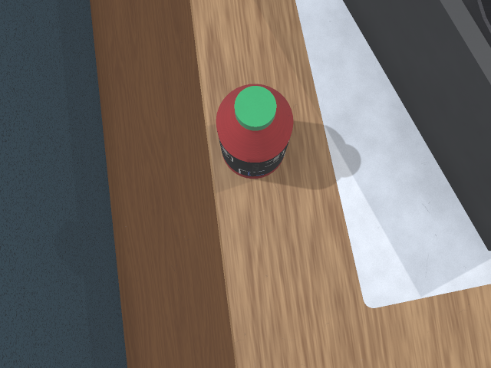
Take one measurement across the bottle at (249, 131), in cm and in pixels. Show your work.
Physical size ≈ 5.8 cm
Edges: (217, 131), (291, 131)
Apparent size = 291 - 217 = 74 px
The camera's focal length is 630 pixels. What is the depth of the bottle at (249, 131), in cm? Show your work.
Distance = focal length * physical size / apparent size = 630 * 5.8 / 74 = 49.4 cm
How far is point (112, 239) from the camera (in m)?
1.301
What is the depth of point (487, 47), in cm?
43.2
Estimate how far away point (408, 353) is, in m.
0.570
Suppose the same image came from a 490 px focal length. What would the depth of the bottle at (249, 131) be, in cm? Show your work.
Distance = focal length * physical size / apparent size = 490 * 5.8 / 74 = 38.4 cm
